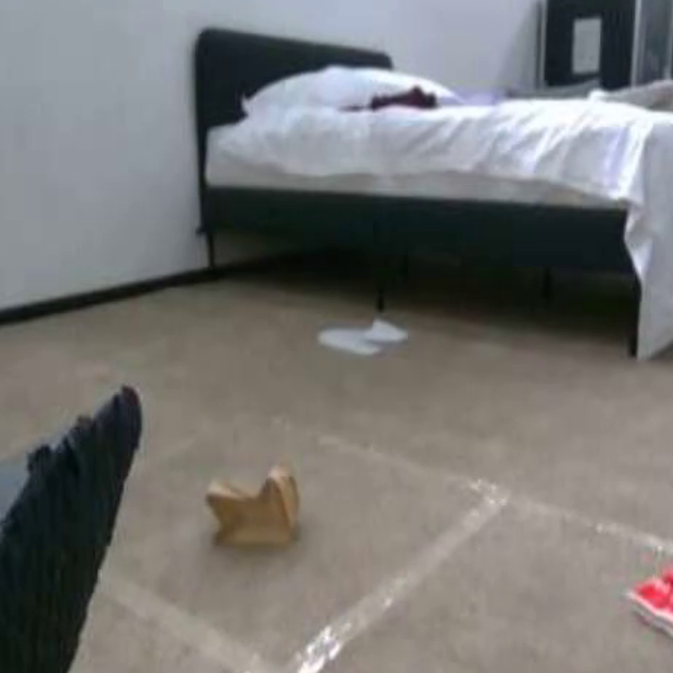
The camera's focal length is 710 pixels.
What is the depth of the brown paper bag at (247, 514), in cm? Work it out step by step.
Real size ≈ 13.8 cm
Endpoints: (216, 522), (298, 502)
Apparent size = sqrt((298 - 216)^2 + (522 - 502)^2) = 84 px
Depth = focal length * real size / apparent size = 710 * 13.8 / 84 = 116.6 cm
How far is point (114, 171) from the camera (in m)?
2.837
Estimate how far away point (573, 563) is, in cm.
112.7
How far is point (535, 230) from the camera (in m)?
2.278
